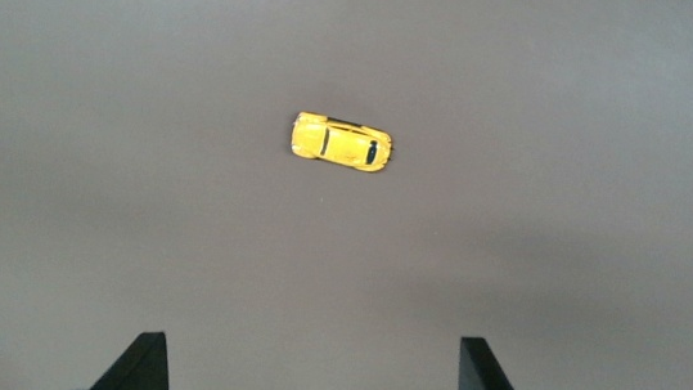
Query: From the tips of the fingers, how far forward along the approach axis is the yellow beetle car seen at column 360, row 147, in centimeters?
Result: 35.8 cm.
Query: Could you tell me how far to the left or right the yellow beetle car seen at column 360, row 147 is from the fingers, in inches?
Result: 1.0 in to the right.
